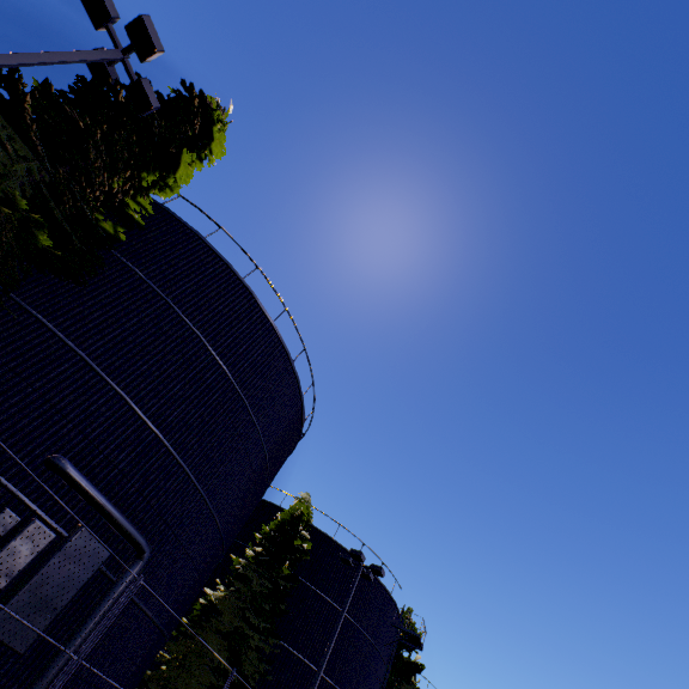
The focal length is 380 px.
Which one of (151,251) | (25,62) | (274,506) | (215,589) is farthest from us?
(274,506)

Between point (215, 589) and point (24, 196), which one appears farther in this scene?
point (215, 589)

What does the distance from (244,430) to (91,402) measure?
5323 millimetres

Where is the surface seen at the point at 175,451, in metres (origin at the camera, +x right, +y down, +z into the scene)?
(-5.19, 3.25, 11.49)

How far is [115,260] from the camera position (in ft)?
39.3

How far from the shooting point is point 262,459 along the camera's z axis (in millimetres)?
15445

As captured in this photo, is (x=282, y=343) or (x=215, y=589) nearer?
(x=282, y=343)

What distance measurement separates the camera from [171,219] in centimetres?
1406

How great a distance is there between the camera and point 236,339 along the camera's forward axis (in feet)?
45.6

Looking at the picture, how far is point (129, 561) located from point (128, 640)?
2.45 metres

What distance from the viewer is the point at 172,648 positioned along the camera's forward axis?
46.1 ft

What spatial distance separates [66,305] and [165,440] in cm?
472

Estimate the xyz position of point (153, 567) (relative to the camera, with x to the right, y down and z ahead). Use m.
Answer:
(-5.59, 6.47, 10.97)

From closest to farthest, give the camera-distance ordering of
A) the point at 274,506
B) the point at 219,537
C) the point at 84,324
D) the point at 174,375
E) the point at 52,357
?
the point at 52,357
the point at 84,324
the point at 174,375
the point at 219,537
the point at 274,506

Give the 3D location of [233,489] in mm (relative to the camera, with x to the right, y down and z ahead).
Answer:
(-4123, 5331, 13962)

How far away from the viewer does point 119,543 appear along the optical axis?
32.7 ft

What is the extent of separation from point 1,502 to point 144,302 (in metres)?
6.18

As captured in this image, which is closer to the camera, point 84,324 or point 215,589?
point 84,324

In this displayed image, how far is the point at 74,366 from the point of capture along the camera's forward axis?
9.93 meters

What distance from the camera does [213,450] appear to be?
1273 centimetres

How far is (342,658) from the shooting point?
22147 millimetres

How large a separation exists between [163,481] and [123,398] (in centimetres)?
271

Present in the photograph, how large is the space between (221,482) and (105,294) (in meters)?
7.20
